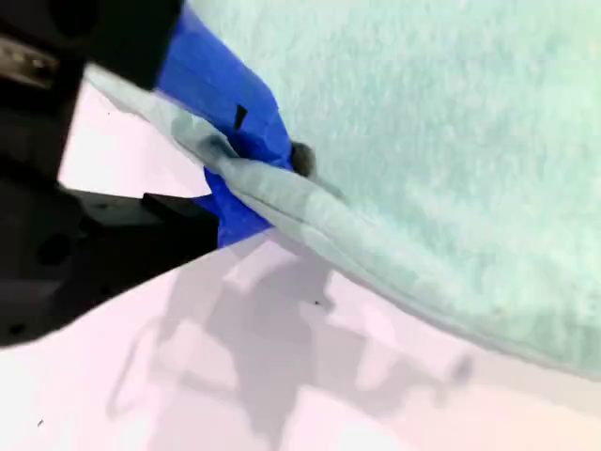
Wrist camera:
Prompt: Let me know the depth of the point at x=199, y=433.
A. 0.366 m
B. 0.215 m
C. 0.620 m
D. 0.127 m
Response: D.

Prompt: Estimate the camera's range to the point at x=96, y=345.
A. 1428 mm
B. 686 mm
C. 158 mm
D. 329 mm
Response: C.

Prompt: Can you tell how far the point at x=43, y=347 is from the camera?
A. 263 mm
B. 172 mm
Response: B.

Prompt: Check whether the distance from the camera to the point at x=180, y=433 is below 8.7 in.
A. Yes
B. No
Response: A.

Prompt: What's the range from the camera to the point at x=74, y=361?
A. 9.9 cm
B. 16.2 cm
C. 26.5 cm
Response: B.

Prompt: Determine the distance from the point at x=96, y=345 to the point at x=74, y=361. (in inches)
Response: 0.6 in

